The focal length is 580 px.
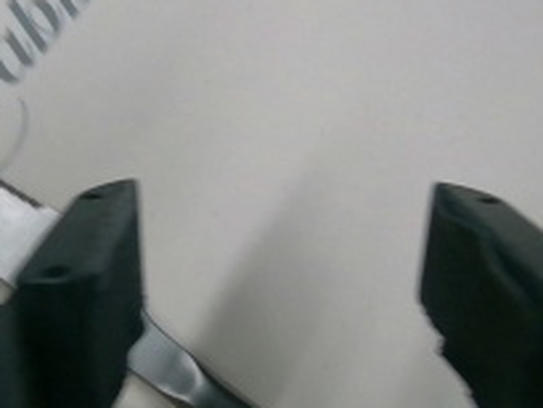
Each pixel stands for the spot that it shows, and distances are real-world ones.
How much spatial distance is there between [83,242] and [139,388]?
0.06 meters

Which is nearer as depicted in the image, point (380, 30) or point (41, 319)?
point (41, 319)

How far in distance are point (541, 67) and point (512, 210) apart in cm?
10.9

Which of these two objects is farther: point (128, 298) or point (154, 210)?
point (154, 210)

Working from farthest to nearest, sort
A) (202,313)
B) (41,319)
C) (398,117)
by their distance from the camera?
(398,117) > (202,313) > (41,319)

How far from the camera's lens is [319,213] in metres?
0.15

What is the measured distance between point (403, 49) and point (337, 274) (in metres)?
0.07

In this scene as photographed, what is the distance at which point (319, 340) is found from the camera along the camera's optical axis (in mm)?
141

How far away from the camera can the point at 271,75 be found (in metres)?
0.16

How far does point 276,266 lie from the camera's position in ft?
0.48

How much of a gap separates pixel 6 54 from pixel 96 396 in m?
0.11

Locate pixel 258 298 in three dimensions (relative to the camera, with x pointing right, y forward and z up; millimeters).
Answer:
(-3, 142, -24)

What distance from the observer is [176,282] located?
139 millimetres

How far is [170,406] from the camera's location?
128mm

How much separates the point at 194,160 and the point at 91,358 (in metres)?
0.08

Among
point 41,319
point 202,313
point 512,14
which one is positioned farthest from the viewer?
point 512,14

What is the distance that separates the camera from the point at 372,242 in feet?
0.50

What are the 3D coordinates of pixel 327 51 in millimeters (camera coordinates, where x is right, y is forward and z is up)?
(16, 170, 43)

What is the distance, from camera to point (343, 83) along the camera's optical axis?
167 mm

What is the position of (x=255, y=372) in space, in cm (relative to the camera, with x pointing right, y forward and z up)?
(-0.4, 13.5, -4.1)

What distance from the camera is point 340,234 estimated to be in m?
0.15

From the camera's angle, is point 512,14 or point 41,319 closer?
point 41,319

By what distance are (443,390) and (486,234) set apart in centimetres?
7.0
